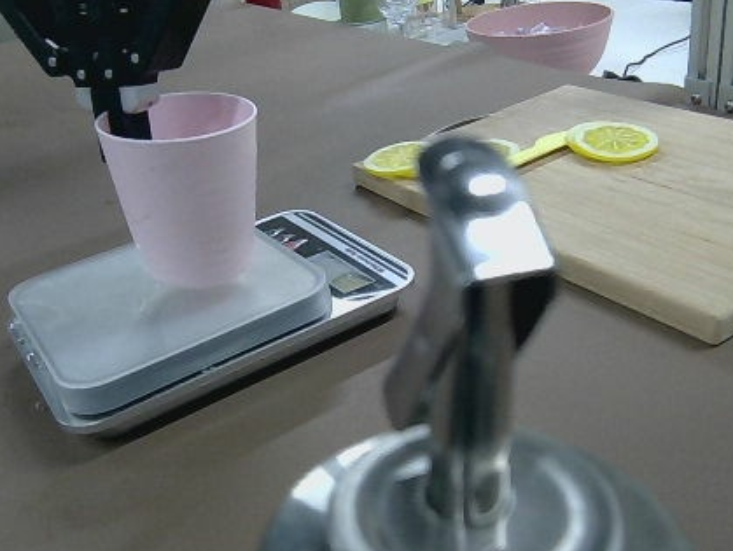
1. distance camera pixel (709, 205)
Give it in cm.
48.8
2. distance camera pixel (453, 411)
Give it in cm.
12.1
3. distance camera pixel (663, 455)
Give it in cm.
33.1
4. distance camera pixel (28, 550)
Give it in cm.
33.5
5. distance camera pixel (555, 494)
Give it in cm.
13.7
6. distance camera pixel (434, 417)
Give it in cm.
12.6
